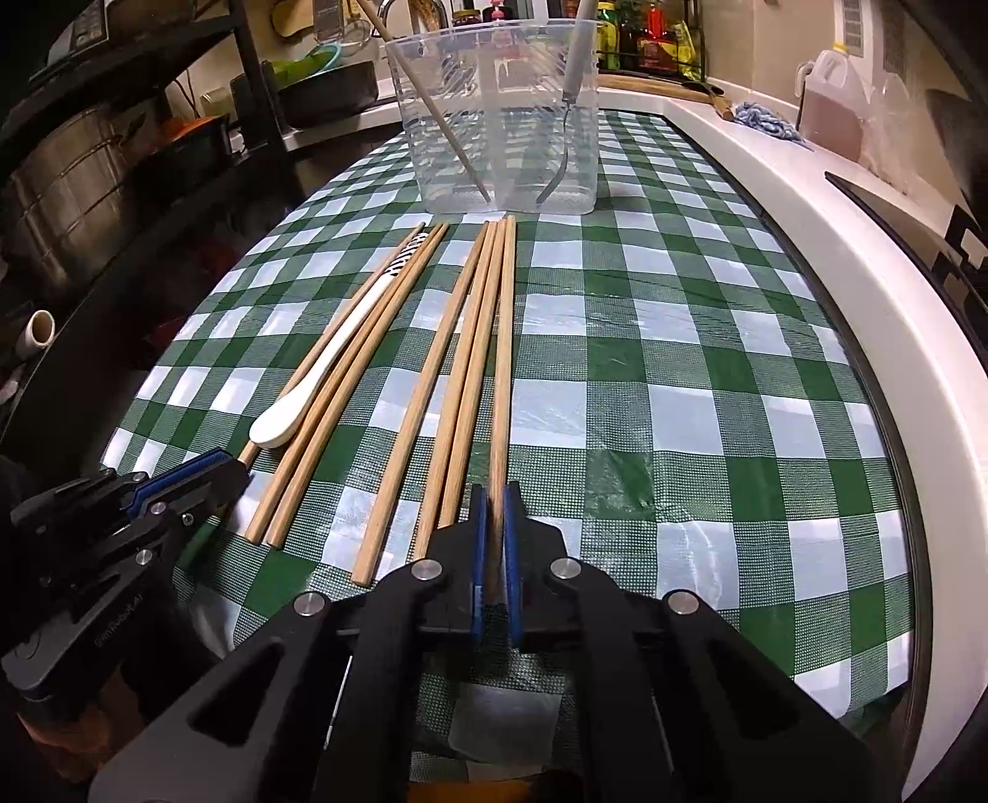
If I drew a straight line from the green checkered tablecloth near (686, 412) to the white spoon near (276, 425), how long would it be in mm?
176
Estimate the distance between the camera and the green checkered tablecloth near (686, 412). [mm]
144
